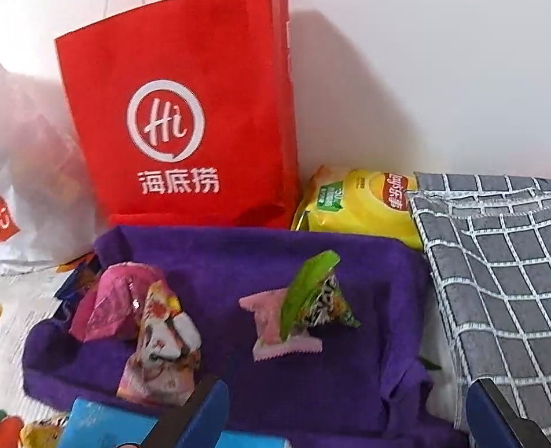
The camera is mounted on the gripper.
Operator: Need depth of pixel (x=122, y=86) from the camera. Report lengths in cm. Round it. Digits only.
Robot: 30
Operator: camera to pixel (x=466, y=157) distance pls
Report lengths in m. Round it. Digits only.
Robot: 0.41
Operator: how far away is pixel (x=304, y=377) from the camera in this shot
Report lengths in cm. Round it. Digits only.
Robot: 25
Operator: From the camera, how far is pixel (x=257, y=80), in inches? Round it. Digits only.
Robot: 11
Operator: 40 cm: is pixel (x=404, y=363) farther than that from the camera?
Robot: no
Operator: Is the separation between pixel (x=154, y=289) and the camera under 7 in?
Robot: no
